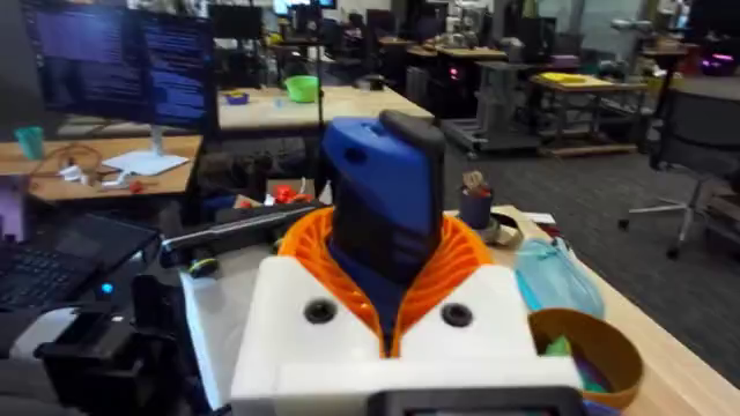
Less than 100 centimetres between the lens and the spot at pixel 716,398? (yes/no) Yes
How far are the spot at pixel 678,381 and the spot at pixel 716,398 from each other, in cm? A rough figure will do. 4 centimetres
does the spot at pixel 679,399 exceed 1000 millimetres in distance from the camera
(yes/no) No
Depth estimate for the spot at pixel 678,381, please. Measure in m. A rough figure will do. 0.58 metres
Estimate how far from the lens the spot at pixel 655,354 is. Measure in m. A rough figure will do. 0.63 metres
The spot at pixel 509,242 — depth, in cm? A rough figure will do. 87 centimetres
